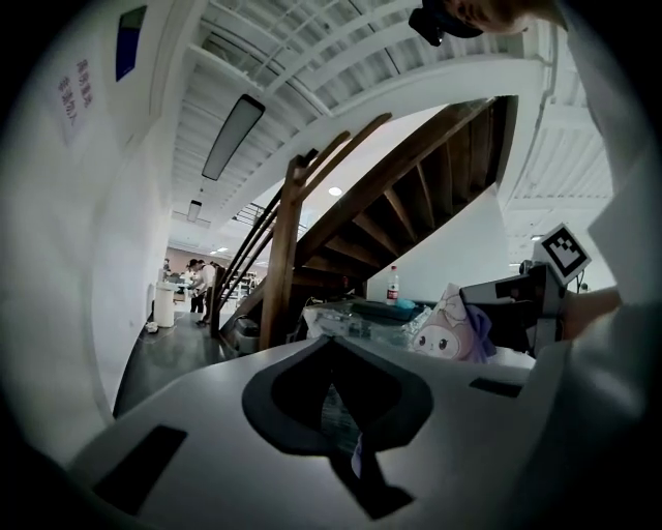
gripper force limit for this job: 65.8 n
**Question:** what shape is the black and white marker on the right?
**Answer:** square, tilted on its corner

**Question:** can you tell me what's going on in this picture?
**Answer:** a fisheye view from a gripper shows a table with a bottle and a pink cartoon character item, with a wooden staircase behind it and people in the background.

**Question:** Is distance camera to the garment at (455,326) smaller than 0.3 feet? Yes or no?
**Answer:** No

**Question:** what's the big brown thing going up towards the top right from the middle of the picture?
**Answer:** it's a dark wooden staircase seen from the side and below.

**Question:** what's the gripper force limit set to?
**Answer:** 65.8 n

